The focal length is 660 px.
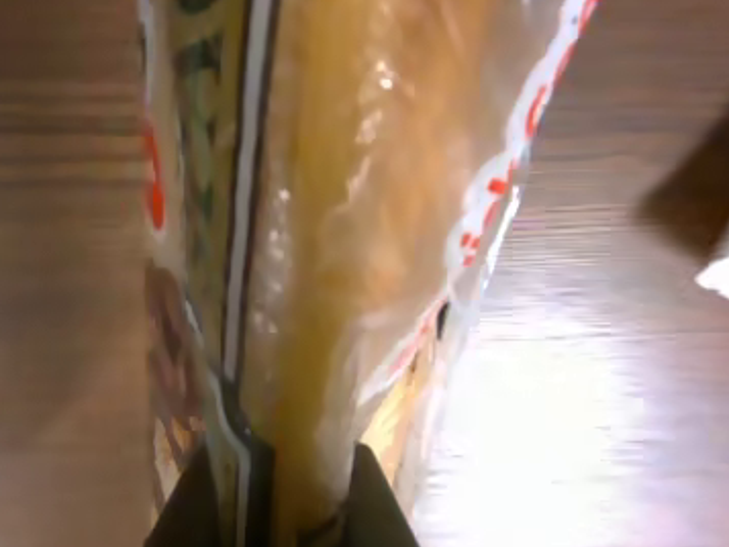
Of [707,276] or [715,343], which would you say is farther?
[715,343]

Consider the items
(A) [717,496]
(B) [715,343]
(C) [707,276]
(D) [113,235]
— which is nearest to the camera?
(D) [113,235]

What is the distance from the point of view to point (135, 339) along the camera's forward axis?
0.819 ft

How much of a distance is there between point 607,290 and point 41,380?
0.751 feet

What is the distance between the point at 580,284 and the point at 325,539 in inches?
9.14

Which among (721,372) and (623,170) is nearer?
(623,170)

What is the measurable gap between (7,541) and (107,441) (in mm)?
66

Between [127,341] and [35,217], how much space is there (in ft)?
0.192

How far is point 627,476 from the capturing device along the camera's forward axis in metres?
0.318

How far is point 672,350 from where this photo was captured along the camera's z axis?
30.0 cm

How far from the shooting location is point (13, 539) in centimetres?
26.8

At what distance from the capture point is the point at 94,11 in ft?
0.681

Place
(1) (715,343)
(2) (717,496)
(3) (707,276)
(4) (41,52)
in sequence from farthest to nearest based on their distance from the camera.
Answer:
1. (2) (717,496)
2. (1) (715,343)
3. (3) (707,276)
4. (4) (41,52)

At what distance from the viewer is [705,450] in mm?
322

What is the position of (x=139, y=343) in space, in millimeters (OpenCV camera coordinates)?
(-88, 28, 251)

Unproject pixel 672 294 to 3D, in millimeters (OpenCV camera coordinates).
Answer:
(125, 8, 291)

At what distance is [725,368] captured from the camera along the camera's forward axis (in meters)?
0.309

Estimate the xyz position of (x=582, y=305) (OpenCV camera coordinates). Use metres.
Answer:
(0.087, 0.012, 0.284)

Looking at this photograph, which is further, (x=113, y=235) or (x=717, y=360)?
(x=717, y=360)

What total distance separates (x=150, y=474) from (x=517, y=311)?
6.50 inches

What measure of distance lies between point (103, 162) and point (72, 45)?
1.60 inches

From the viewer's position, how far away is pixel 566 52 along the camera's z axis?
238 millimetres

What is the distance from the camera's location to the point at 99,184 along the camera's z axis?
0.227 metres
